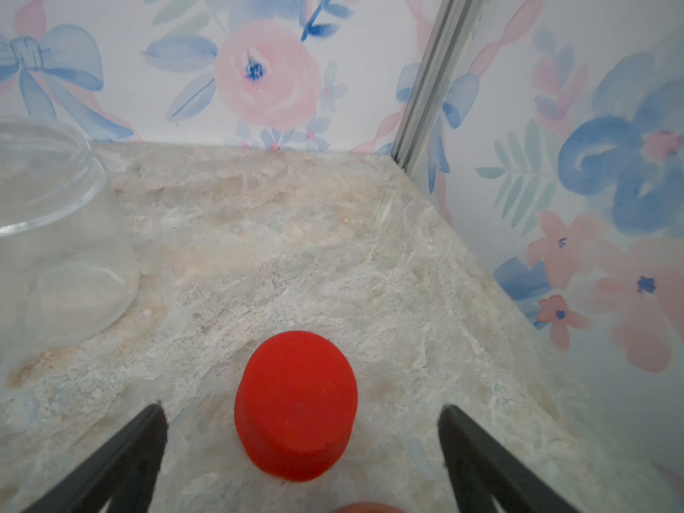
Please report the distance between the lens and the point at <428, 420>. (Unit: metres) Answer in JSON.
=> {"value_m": 0.193}
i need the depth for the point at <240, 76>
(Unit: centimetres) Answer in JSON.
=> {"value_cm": 37.2}
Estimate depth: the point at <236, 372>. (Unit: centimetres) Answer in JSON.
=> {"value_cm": 17.9}
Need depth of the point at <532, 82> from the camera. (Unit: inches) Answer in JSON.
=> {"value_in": 12.4}
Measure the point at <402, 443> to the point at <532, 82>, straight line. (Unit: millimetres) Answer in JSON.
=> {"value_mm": 337}
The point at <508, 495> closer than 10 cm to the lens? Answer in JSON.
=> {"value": true}
